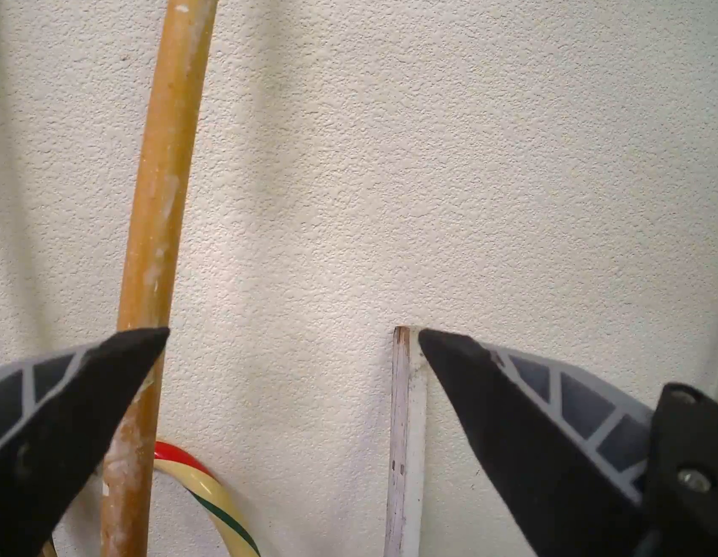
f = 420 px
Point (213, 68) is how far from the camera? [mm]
248 mm.
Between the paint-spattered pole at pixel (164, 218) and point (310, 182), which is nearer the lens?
The paint-spattered pole at pixel (164, 218).
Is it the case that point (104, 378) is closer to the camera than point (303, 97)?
Yep.
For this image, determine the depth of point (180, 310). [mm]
297 mm.
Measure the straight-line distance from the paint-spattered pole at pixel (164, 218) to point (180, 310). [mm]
143 mm.
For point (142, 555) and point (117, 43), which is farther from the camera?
Point (117, 43).
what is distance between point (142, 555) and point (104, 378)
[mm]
166 mm.
